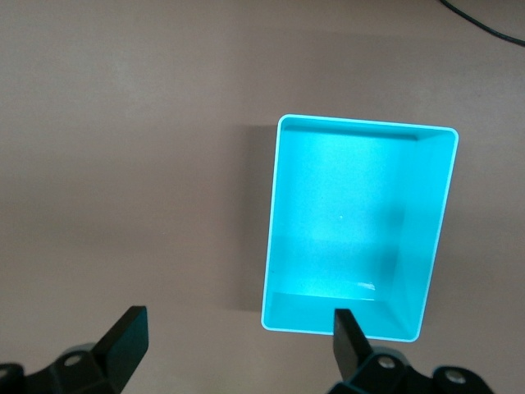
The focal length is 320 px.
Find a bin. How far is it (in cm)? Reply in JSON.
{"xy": [365, 124], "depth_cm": 43.0}
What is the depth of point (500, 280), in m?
0.56
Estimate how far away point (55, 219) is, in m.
0.56
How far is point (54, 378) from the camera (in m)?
0.10
